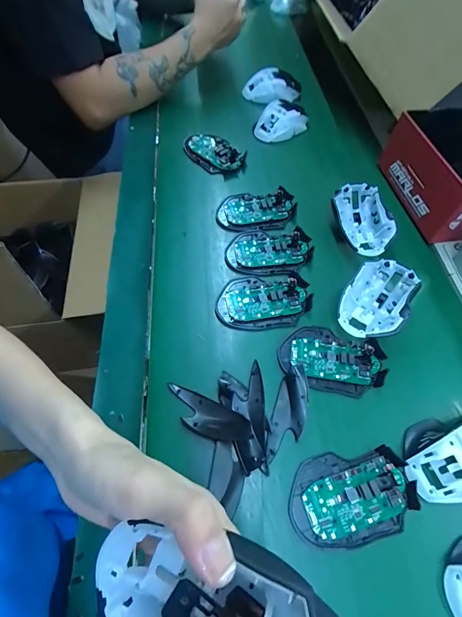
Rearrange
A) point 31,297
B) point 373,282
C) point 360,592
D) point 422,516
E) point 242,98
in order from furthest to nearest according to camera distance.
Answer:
point 242,98 → point 31,297 → point 373,282 → point 422,516 → point 360,592

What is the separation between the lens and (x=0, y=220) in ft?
2.531

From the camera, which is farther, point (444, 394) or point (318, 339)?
point (444, 394)

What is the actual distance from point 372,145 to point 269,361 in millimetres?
504

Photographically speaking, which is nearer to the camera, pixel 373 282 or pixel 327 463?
pixel 327 463

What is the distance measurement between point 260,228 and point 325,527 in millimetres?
351

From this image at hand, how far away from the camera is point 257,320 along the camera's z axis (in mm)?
379

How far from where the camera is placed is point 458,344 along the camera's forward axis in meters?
0.413

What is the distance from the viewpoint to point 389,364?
1.599ft

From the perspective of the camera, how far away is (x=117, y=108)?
2.003 ft

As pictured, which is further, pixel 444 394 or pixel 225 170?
pixel 225 170

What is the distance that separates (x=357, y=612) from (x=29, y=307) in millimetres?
530

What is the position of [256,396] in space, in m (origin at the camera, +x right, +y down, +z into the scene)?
(0.026, 0.089, 0.324)

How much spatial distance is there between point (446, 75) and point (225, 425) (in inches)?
23.57

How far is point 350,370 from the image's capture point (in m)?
0.350

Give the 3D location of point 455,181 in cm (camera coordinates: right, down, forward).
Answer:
(28.0, -15.7, 39.6)

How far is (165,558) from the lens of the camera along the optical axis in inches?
6.18

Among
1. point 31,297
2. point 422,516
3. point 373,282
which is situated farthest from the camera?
point 31,297

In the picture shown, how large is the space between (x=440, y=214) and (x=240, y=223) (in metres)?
0.269

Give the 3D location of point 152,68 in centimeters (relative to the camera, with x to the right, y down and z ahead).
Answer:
(-13.2, -40.2, 53.8)

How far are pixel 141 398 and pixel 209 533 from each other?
22.7 centimetres

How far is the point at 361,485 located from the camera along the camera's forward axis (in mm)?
293

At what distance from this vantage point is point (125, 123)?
0.594m
